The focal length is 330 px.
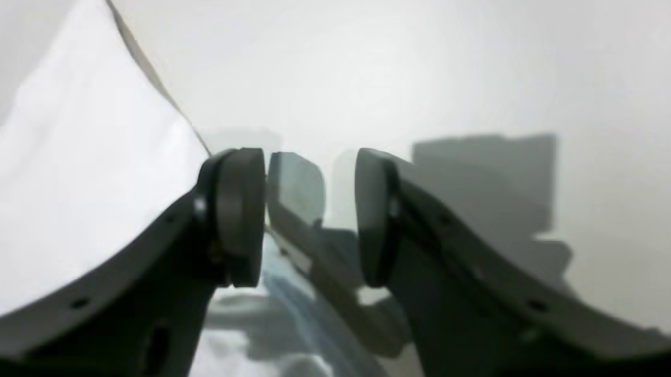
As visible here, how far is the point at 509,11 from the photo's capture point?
10.4 cm

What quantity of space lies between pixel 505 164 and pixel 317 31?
0.08 m

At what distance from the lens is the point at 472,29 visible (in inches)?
4.21

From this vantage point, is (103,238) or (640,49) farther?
(103,238)

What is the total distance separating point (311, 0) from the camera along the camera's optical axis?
11.8 cm

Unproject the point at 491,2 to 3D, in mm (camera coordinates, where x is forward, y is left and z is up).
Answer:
(104, -49, 59)

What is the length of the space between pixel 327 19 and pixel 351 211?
7.1 centimetres

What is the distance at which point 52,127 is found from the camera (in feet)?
0.53

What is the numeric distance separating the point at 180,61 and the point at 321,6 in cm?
6.4

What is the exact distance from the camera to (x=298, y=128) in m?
0.13

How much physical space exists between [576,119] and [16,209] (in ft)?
0.89

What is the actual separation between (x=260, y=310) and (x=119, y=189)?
0.298 feet

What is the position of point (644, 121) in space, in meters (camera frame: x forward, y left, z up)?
(0.099, -0.092, 0.020)

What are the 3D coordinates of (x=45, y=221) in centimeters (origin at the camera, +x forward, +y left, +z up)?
(17.6, 16.1, -1.8)

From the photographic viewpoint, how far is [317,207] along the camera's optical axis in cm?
13.2

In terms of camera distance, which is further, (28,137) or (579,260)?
(28,137)

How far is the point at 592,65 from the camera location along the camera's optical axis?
3.95 inches

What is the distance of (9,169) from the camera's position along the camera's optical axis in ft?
0.58

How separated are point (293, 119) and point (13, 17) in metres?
0.16

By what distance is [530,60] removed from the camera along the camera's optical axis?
104mm

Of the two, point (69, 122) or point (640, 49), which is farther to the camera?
point (69, 122)
